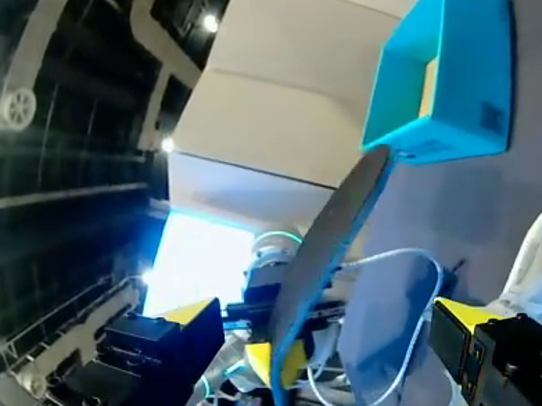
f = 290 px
Is it more than 3.2 m from the camera to pixel (x=93, y=268)? Answer yes or no.
Yes.
Is it more than 2 m from the camera to pixel (x=149, y=219)? Answer yes or no.
Yes.
Is it more than 9 m from the camera to pixel (x=180, y=56)? Answer yes or no.
No.
Is it more than 4 m from the camera to pixel (x=269, y=142)? Answer yes or no.
No.
Is it more than 3.1 m from the camera to pixel (x=338, y=144)? Answer yes or no.
No.
Is it more than 2 m from the camera to pixel (x=194, y=24)? Answer yes or no.
Yes.
So how far away from us is pixel (x=90, y=237) in this picture? Reply in plain English.
I'd say 4.16 m.
